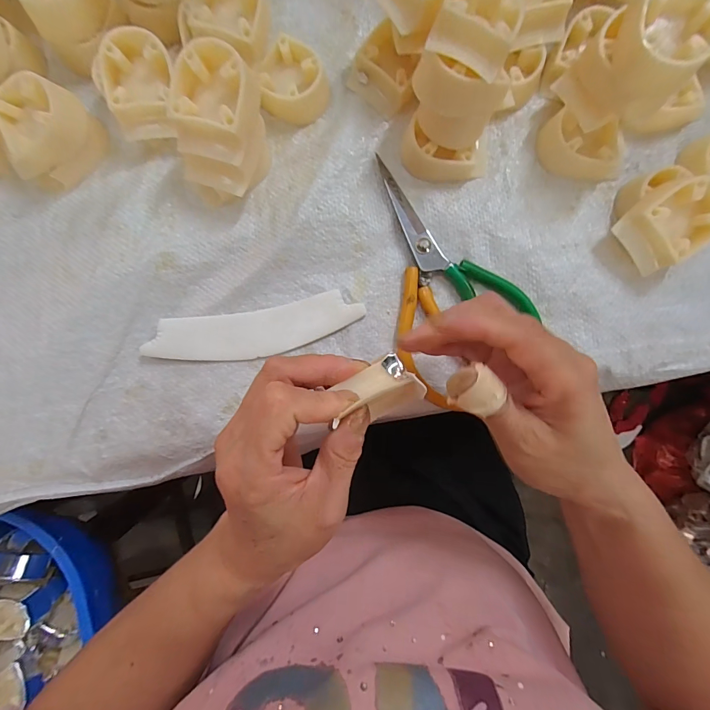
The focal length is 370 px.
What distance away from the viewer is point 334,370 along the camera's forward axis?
0.597ft

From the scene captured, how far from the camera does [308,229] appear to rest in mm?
274

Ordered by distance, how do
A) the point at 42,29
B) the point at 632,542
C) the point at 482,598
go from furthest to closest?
the point at 42,29, the point at 482,598, the point at 632,542

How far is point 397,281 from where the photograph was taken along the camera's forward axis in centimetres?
27.8

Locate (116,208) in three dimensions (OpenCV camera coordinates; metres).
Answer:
(-0.175, -0.108, 0.274)

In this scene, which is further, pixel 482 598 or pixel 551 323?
pixel 551 323

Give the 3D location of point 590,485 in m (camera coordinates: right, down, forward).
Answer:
(0.111, 0.062, 0.176)

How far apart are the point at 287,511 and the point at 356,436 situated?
0.151ft

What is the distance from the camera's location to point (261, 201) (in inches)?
11.02

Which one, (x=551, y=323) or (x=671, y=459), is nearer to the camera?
(x=551, y=323)

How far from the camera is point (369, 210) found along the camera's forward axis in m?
0.278

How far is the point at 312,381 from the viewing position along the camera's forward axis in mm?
179

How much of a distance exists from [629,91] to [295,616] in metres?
0.378

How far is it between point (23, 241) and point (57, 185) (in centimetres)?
4.8

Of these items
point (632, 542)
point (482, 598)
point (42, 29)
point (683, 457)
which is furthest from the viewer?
point (683, 457)

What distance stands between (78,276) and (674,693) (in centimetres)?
45.6

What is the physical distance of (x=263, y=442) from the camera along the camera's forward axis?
15.3 centimetres

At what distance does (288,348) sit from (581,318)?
0.216 meters

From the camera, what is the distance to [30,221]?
0.276m

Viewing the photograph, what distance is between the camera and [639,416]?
0.976m

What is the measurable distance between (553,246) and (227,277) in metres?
0.242

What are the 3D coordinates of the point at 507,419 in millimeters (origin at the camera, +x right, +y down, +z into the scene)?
(71, 30, 173)

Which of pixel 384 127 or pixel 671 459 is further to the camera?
pixel 671 459
